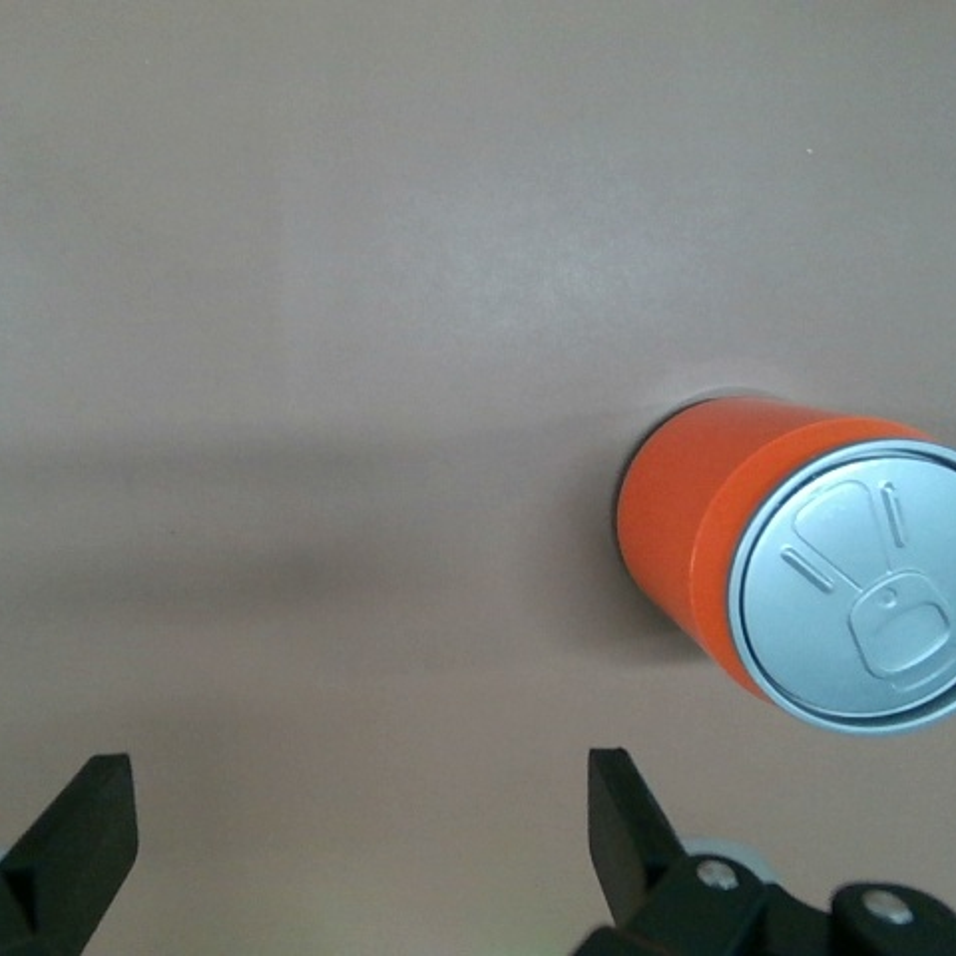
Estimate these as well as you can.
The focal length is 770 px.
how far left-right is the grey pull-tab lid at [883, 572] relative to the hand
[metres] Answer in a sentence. The TCP must translate sideways to align with the grey pull-tab lid at [883, 572], by 0.264 metres right.
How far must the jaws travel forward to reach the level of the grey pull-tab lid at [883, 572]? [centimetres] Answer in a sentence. Counting only the direction the gripper points, the grey pull-tab lid at [883, 572] is ahead of the jaw tips by 24.1 centimetres.
